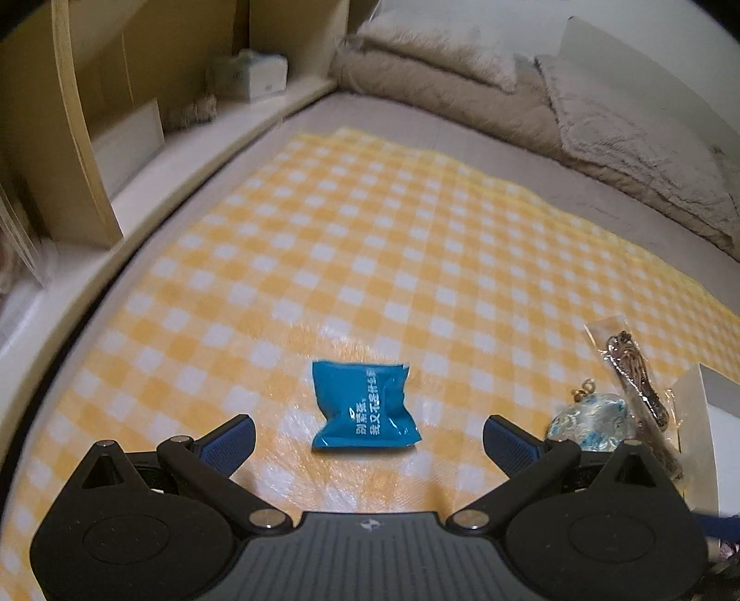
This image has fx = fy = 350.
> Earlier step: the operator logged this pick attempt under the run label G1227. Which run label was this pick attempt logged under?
The pick attempt was logged under run label G1227.
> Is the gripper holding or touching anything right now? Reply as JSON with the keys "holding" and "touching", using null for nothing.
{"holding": null, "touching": null}
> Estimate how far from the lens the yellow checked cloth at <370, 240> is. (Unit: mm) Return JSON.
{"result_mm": 329}
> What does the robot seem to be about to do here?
Pick up a small packet
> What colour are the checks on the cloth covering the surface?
The checks are yellow and white.
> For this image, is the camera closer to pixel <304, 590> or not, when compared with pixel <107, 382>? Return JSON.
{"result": true}
